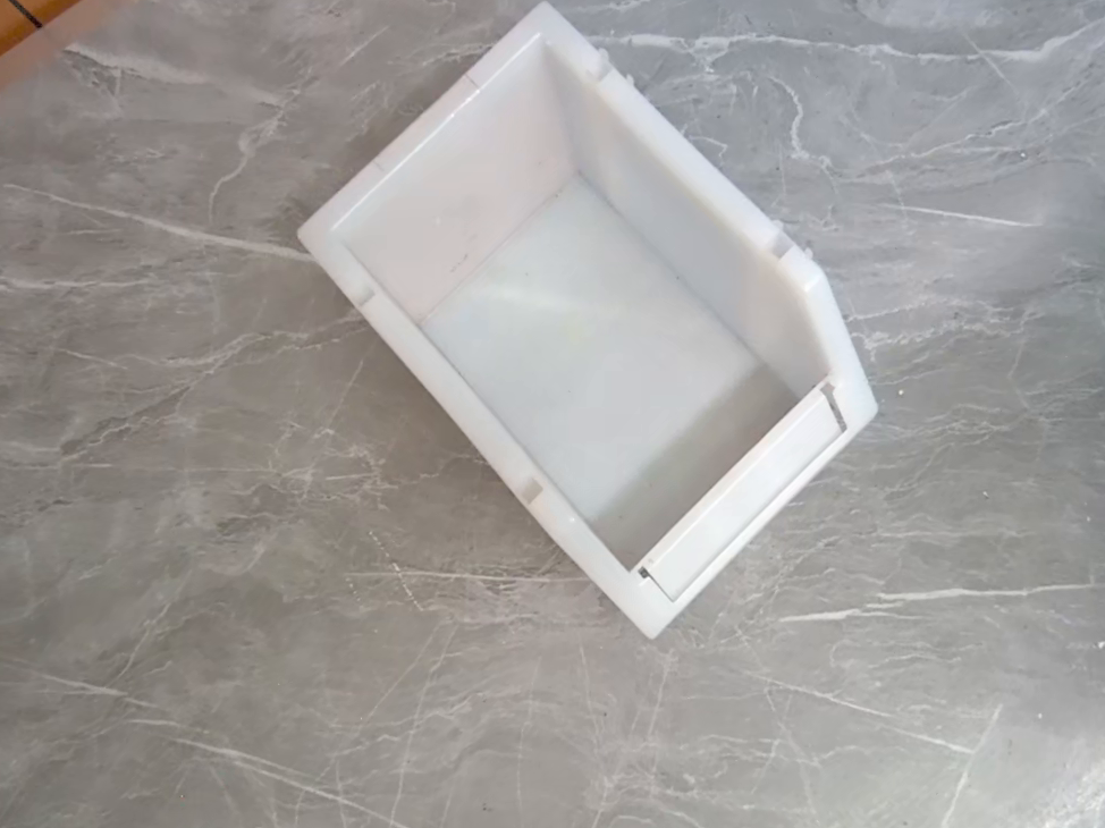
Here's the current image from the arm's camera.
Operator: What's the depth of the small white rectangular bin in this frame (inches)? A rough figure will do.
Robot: 13
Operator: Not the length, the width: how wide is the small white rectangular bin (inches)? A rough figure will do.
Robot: 5
